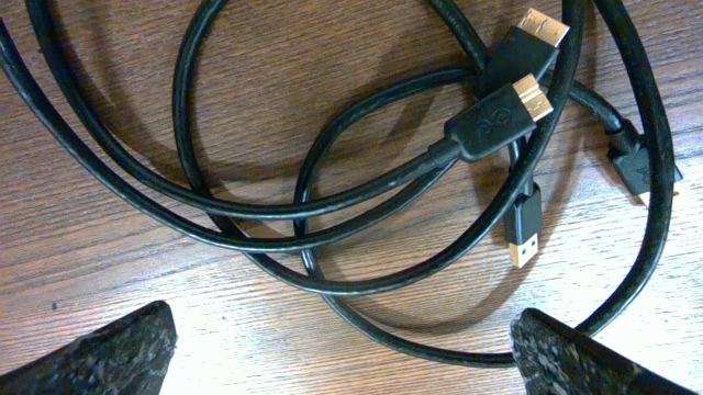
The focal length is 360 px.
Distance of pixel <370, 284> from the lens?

~5 inches

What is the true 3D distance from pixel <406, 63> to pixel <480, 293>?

~4 inches

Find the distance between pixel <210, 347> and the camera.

~6 inches

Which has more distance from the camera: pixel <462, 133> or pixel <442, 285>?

pixel <442, 285>

